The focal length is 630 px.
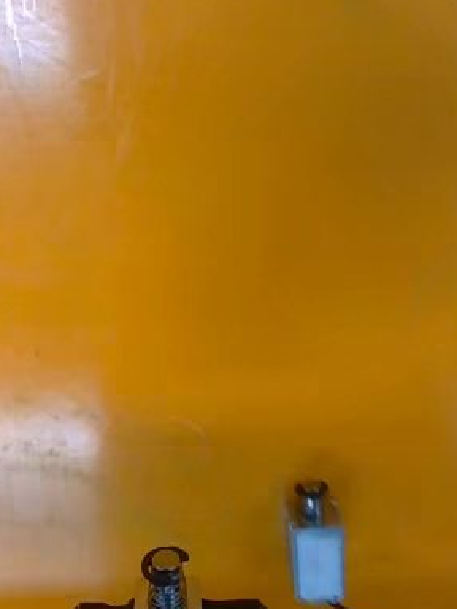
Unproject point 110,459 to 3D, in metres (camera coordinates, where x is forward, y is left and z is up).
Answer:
(0.131, 0.025, -0.033)

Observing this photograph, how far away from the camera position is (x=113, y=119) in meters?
0.105

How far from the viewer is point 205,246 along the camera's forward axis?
0.377 feet

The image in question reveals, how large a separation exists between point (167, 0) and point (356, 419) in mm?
87

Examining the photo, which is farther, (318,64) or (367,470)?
(367,470)

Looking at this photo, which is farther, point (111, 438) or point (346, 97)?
point (111, 438)

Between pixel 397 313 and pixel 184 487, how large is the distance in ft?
0.192

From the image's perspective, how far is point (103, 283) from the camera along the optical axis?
0.116 metres

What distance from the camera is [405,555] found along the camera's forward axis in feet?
0.489

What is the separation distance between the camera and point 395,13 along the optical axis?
0.338 ft

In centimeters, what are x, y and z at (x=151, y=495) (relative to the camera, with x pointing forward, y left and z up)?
(13.6, 1.7, -4.3)

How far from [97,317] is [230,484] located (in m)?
0.049

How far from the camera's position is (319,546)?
0.134m

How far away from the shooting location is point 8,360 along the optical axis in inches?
4.72

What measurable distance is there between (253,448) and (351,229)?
5.0cm

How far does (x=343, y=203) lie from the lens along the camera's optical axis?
114mm

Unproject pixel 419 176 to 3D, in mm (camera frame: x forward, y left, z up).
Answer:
(114, -34, 22)

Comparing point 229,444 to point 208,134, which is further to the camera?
point 229,444

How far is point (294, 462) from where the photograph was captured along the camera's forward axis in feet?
0.445

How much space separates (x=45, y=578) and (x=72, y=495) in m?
0.026
